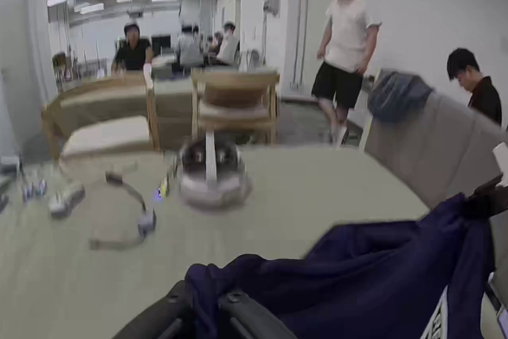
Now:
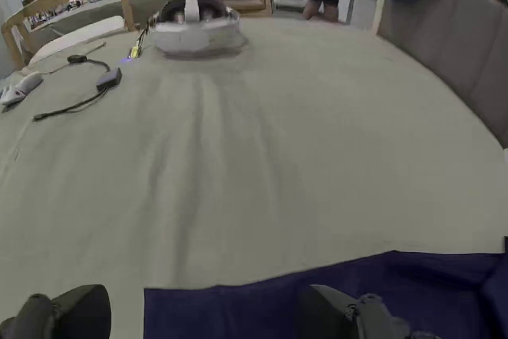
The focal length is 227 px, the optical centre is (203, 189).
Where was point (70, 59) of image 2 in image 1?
[107, 176]
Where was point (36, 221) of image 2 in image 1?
[107, 331]
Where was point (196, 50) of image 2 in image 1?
[212, 201]
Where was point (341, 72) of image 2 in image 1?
[318, 221]
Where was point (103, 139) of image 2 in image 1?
[148, 281]
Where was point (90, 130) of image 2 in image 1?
[138, 270]
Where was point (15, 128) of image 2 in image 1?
[69, 248]
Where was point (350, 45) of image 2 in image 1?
[335, 178]
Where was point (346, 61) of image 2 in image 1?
[326, 204]
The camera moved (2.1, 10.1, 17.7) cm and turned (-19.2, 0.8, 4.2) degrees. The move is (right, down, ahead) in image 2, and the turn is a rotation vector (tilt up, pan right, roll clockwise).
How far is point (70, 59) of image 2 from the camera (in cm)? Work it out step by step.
In image 1: (107, 176)
Lens distortion: too large to triangulate
Estimated depth ≈ 46.8 cm
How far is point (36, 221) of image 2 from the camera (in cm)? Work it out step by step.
In image 1: (107, 331)
Lens distortion: too large to triangulate
Estimated depth ≈ 19.3 cm
